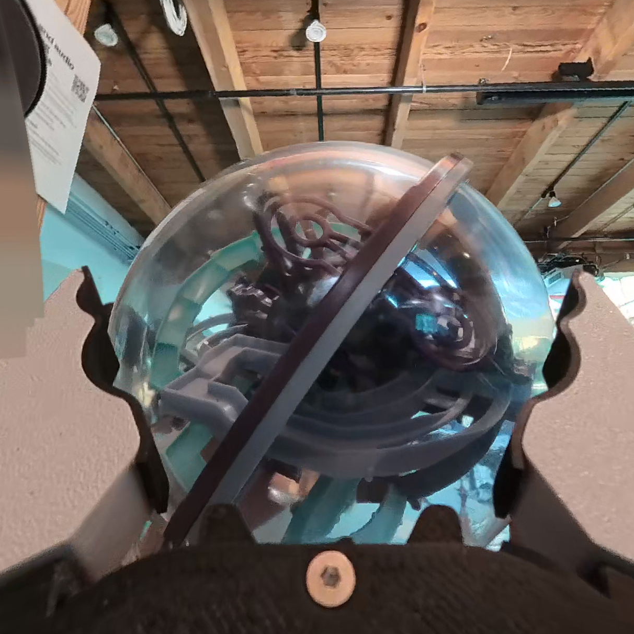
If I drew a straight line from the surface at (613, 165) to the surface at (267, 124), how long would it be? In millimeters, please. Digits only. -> 3458
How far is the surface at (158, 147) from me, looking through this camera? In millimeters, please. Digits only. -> 3848
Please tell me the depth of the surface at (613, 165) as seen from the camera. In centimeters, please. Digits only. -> 402.7
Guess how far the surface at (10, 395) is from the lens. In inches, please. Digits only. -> 3.2
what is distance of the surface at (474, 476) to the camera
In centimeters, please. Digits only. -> 11.7
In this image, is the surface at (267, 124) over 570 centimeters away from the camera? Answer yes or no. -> no
